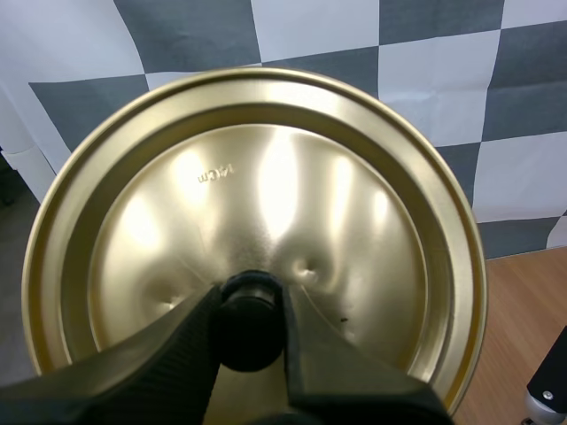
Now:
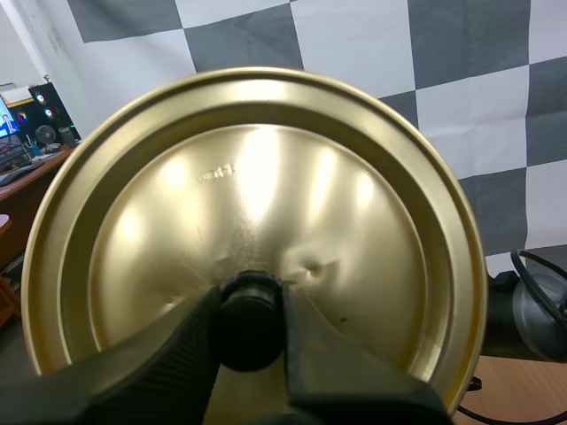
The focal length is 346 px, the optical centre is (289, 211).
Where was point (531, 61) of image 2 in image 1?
[502, 26]
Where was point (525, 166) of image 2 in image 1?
[480, 140]
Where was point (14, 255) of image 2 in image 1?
out of view
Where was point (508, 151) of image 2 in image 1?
[466, 124]
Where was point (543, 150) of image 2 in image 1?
[500, 126]
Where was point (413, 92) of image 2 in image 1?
[376, 48]
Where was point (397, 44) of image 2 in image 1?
out of view
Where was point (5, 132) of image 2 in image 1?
out of view
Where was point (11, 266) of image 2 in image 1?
out of view
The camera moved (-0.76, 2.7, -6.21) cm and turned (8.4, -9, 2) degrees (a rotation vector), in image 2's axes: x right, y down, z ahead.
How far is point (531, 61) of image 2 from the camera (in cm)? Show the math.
In image 1: (502, 26)
Lens distortion: small
Without the rotation = (502, 26) rotated by (-8.4, 9, -2) degrees = (560, 62)
Shift in x = 560 - 531 = 29 px
Pixels from centre = 560 - 289 = 271 px
Depth = (focal length * move right - pixels from centre * move ahead) / shift = (346 * (-0.76) - 271 * (-6.21)) / 29 = (-262.96 - (-1682.91)) / 29 = 1419.95 / 29 = 49.0 cm
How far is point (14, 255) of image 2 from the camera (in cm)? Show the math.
In image 1: out of view, so can't triangulate
Depth by eye ≈ 276.5 cm
